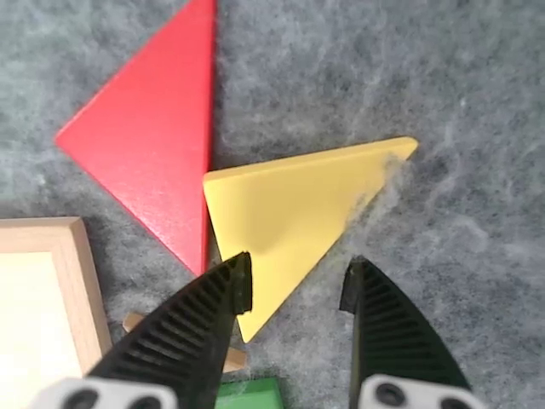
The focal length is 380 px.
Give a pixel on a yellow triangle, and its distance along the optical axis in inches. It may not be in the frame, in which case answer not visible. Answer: (289, 213), 5.2 inches
